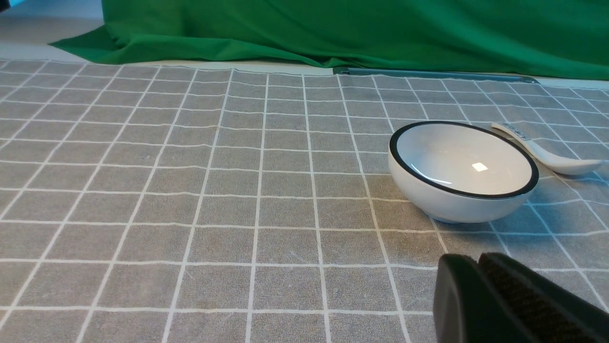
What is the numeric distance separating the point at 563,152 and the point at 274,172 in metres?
0.314

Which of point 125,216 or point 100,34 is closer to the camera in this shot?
point 125,216

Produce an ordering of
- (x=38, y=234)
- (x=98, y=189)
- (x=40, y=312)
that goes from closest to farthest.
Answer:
(x=40, y=312), (x=38, y=234), (x=98, y=189)

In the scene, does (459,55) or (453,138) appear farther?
(459,55)

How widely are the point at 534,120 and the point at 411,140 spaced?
23.8 centimetres

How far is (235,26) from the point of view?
23.44 inches

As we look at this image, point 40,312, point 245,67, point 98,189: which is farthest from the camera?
point 245,67

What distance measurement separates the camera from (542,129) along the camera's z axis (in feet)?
1.653

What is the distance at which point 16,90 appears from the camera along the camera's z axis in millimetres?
490

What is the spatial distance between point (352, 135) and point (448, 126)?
0.362 ft

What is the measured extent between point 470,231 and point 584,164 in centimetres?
15.7

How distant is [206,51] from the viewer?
1.922 feet

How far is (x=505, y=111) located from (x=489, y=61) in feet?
0.423

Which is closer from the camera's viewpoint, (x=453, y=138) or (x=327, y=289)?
(x=327, y=289)

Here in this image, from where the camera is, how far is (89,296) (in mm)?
272

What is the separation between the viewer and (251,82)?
21.76 inches

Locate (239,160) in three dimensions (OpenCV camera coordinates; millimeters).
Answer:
(-63, -16, 408)

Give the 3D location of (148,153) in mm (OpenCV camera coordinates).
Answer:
(-148, -22, 405)

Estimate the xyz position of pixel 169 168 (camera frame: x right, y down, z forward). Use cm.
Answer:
(-12.3, -0.7, 38.8)

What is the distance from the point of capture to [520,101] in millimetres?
560

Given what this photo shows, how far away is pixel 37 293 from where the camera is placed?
0.888ft

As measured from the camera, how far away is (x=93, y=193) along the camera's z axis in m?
0.353

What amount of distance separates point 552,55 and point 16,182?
685 millimetres
